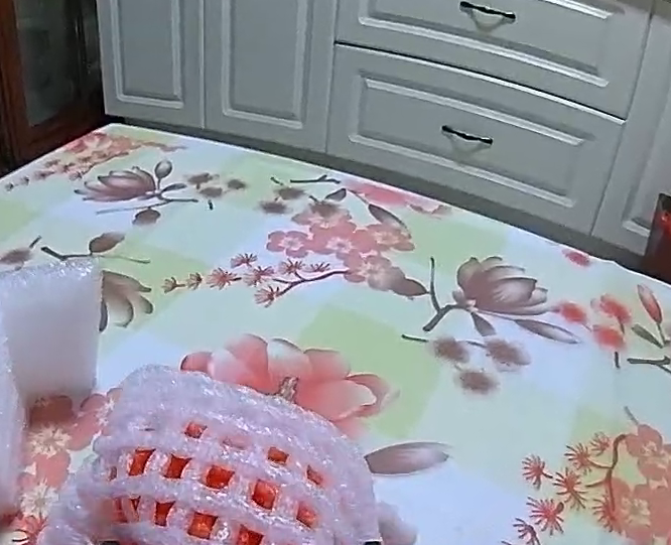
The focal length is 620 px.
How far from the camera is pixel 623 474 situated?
0.205m

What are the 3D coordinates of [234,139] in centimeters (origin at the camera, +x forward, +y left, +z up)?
(178.2, 28.3, 39.5)

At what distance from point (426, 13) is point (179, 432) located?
4.828 ft

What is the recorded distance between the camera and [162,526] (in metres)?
0.099

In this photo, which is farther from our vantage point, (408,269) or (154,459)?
(408,269)

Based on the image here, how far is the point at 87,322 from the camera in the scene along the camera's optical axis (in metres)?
0.192

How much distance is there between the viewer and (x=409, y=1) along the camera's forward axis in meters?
1.402

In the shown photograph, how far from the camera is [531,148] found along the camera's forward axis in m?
1.463

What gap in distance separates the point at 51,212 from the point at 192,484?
26.7cm

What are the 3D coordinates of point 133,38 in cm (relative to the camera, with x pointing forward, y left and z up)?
(171.0, 56.6, 72.5)

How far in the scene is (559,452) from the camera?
0.210 meters

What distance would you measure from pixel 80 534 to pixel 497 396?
0.549 feet

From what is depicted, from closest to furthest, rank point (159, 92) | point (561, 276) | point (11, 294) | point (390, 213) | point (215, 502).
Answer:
point (215, 502)
point (11, 294)
point (561, 276)
point (390, 213)
point (159, 92)

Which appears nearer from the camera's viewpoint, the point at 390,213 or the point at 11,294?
the point at 11,294

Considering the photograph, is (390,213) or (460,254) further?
(390,213)

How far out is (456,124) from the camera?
1.512 metres

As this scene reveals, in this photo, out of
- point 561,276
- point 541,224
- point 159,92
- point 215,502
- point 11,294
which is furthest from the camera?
point 159,92

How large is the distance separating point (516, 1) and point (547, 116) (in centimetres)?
28.2

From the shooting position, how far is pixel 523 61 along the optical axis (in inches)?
53.96

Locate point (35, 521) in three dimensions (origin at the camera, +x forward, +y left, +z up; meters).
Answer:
(0.161, 0.090, -0.073)

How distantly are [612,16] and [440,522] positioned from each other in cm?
139.1

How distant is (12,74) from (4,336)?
1.842 metres

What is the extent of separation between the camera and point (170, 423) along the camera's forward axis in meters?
0.111
